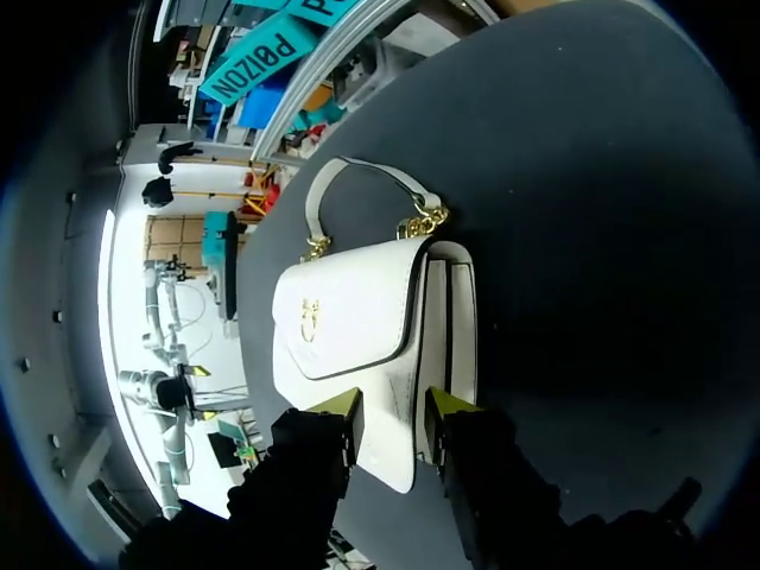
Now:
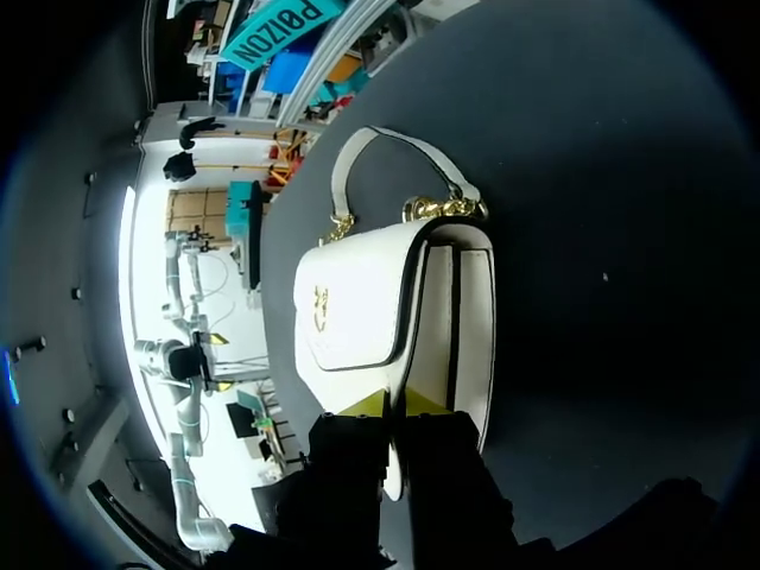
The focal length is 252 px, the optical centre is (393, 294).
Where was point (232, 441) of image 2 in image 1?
[215, 470]
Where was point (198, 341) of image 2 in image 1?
[183, 373]
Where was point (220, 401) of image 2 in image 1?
[202, 431]
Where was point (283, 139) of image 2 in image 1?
[258, 166]
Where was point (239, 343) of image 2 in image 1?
[218, 374]
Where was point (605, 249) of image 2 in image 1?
[500, 301]
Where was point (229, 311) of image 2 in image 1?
[207, 341]
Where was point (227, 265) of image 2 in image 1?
[204, 295]
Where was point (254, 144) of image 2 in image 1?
[230, 171]
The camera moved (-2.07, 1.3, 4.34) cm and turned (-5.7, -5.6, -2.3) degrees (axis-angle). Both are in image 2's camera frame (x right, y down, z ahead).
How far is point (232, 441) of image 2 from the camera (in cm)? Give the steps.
Same point in image 1: (215, 470)
Lens distortion: too large to triangulate
Depth by eye ≈ 258.4 cm
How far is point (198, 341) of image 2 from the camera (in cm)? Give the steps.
Same point in image 1: (183, 373)
Lens distortion: too large to triangulate
Depth by eye ≈ 42.1 cm
